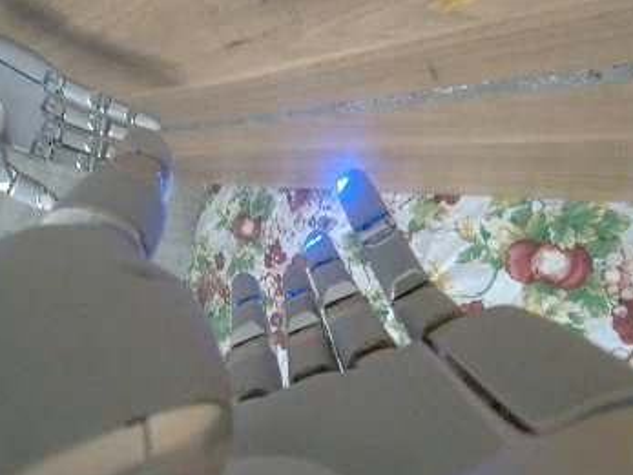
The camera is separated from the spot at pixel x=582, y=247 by 52 centimetres.
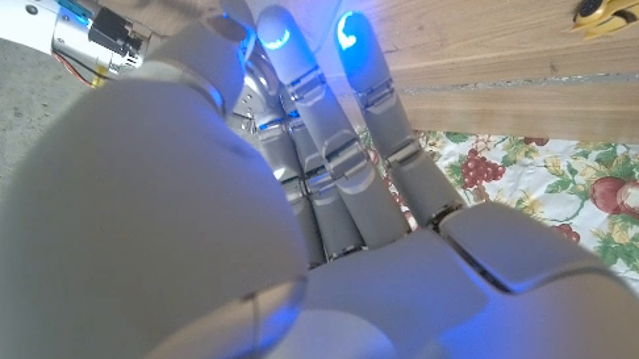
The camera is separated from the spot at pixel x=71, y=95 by 69 centimetres.
